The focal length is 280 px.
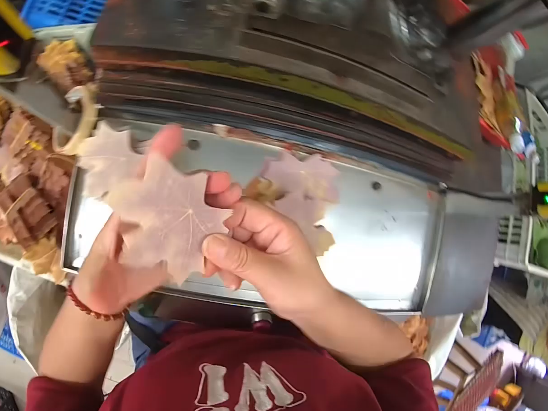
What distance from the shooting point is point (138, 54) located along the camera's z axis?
0.693 feet

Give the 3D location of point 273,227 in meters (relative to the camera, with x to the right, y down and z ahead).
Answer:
(0.000, 0.016, 0.203)

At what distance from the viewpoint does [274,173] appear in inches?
13.06

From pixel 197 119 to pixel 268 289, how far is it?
7.97 inches

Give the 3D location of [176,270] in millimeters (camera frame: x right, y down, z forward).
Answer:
(-65, 45, 178)

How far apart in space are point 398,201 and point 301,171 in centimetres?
16.3

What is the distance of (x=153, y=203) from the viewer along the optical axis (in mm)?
150

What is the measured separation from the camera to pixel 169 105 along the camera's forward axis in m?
0.271

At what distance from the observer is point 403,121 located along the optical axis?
28.4 cm

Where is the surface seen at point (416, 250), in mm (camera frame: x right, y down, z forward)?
(229, 69, 398)

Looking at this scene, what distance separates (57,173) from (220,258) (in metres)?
0.306

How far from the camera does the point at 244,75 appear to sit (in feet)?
0.797

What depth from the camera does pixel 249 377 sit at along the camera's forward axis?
20.8cm

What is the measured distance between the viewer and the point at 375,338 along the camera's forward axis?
24.7 cm

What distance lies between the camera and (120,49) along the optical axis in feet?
0.654
